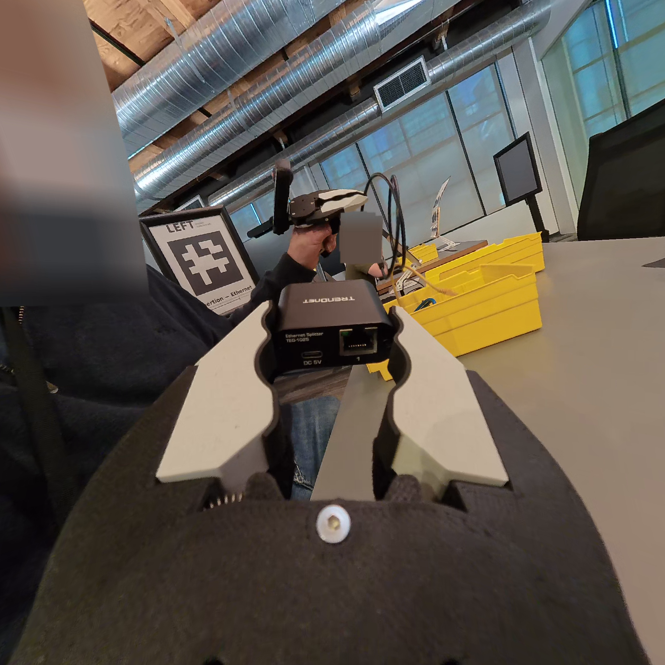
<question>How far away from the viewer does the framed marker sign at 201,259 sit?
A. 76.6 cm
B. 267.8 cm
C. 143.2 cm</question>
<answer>A.</answer>
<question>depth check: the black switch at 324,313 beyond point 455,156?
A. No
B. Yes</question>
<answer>A.</answer>
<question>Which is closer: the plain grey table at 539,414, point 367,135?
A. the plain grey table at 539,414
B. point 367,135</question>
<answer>A.</answer>
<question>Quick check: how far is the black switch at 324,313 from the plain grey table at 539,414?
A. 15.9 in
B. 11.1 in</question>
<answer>B.</answer>
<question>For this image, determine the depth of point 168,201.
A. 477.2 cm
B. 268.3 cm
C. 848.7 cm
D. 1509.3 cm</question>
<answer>A.</answer>
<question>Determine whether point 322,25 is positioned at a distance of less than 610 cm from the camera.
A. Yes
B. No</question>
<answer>A.</answer>
